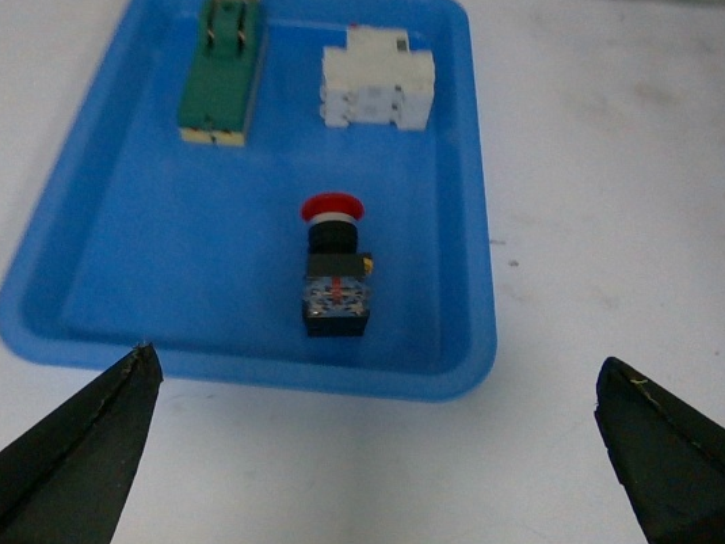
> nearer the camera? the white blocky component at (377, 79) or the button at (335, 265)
the button
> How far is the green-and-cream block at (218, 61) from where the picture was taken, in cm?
about 39 cm
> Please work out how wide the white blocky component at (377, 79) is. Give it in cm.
about 8 cm
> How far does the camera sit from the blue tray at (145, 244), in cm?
about 34 cm
